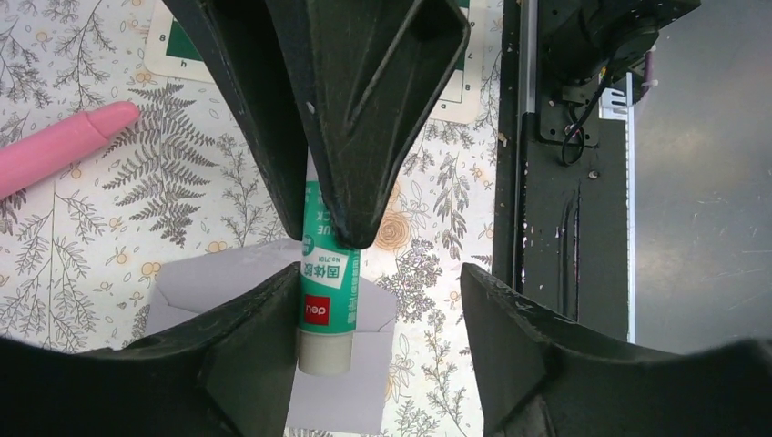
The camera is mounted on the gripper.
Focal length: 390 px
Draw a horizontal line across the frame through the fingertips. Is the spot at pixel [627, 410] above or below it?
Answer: The spot at pixel [627, 410] appears below the fingertips in the frame.
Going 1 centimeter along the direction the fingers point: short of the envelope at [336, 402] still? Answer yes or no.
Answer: yes
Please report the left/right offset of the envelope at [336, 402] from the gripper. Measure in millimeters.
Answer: 45 millimeters to the left, more or less.
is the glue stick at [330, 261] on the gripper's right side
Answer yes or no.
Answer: no
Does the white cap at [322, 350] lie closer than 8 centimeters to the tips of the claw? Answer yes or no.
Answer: yes
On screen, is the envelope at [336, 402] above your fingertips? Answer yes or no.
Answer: No.
